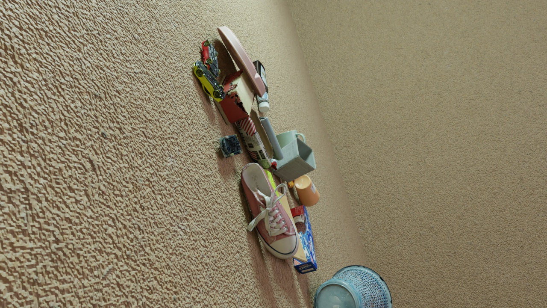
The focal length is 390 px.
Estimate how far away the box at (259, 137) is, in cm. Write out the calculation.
Edge pixels: (245, 118), (268, 168)
Actual size ≈ 14.7 cm
Size in pixels = √((268 − 245)² + (168 − 118)²) = 55 px
Depth = focal length × actual size ÷ size in pixels = 390 × 14.7 ÷ 55 = 104.2 cm
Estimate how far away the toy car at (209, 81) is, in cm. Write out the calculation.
Edge pixels: (194, 63), (222, 100)
Actual size ≈ 10.6 cm
Size in pixels = √((222 − 194)² + (100 − 63)²) = 46 px
Depth = focal length × actual size ÷ size in pixels = 390 × 10.6 ÷ 46 = 89.9 cm
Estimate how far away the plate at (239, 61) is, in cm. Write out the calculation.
Edge pixels: (221, 26), (263, 94)
Actual size ≈ 22.7 cm
Size in pixels = √((263 − 221)² + (94 − 26)²) = 80 px
Depth = focal length × actual size ÷ size in pixels = 390 × 22.7 ÷ 80 = 110.7 cm
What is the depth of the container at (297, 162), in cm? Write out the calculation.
Edge pixels: (276, 175), (311, 148)
Actual size ≈ 14.2 cm
Size in pixels = √((311 − 276)² + (175 − 148)²) = 44 px
Depth = focal length × actual size ÷ size in pixels = 390 × 14.2 ÷ 44 = 125.9 cm
